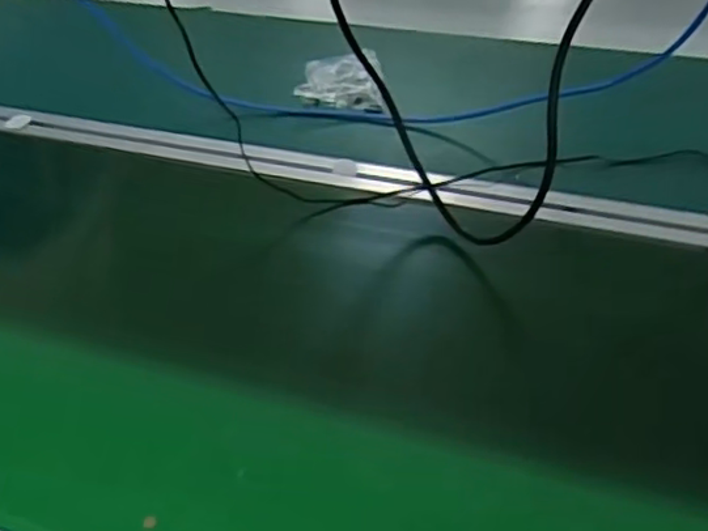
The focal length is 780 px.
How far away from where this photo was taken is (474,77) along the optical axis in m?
0.862

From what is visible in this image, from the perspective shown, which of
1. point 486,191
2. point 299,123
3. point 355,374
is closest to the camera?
point 355,374

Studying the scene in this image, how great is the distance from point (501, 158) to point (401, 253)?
0.142m

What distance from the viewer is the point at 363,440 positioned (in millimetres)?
527

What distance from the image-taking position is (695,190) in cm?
73.2

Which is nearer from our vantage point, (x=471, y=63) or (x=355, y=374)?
(x=355, y=374)

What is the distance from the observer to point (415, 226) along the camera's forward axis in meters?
0.716

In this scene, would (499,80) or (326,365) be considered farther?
(499,80)

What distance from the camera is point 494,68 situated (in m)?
0.848

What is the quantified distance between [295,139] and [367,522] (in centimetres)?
45.3

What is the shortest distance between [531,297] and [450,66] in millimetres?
288

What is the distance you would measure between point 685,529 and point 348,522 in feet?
0.683

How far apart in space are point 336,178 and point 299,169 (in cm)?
3.9

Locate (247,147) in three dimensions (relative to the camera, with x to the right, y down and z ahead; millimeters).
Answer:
(-106, -119, 775)

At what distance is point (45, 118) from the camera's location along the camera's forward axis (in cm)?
87.8

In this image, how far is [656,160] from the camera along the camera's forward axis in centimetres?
73.8

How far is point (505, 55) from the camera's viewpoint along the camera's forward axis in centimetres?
83.8

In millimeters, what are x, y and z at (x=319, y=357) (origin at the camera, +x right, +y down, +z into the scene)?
(-31, 83, 699)

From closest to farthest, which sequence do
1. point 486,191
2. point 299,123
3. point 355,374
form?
1. point 355,374
2. point 486,191
3. point 299,123

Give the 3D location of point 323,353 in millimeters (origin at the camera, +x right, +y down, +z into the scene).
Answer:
(-28, 81, 712)

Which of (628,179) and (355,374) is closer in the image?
(355,374)

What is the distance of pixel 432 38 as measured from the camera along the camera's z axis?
34.19 inches

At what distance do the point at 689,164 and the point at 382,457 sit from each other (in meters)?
0.423
